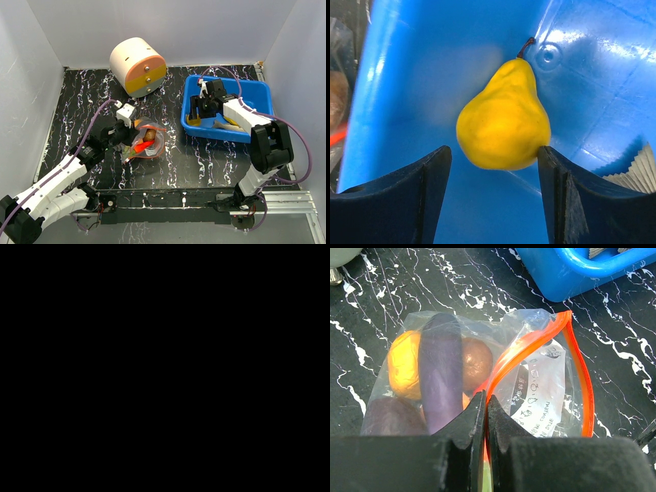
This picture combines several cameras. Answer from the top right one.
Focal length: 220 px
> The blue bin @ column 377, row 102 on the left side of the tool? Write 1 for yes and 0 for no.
1
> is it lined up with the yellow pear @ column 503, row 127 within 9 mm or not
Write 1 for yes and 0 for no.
0
